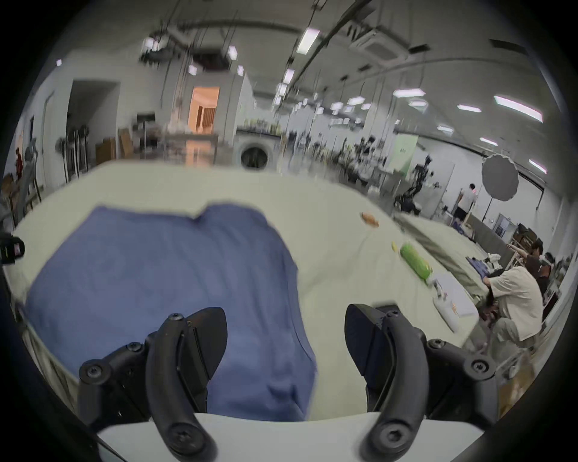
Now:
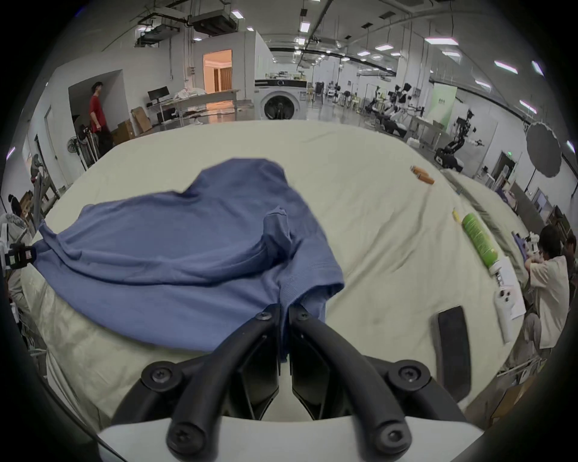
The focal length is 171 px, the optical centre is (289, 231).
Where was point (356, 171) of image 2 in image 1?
[314, 218]
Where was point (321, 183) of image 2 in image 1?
[288, 226]
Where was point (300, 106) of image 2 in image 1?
[273, 157]
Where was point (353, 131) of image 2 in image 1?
[316, 185]
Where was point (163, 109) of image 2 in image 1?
[147, 136]
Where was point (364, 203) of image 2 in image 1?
[317, 240]
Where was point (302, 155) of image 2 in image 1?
[274, 204]
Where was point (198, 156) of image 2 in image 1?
[193, 195]
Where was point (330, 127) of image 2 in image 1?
[297, 181]
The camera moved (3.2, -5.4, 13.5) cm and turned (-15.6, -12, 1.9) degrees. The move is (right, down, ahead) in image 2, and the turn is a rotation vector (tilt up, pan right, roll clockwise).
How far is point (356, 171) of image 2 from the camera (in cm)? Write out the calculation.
Same point in image 1: (314, 218)
Lens distortion: too large to triangulate
Estimated depth ≈ 41.7 cm
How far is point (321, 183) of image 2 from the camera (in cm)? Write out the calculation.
Same point in image 1: (288, 226)
Lens distortion: small
Without the rotation = (288, 226) rotated by (15.6, 12, -1.9) degrees = (324, 176)
Disparity in y = 176 - 183 = -7 px, too small to triangulate
Estimated depth ≈ 35.9 cm
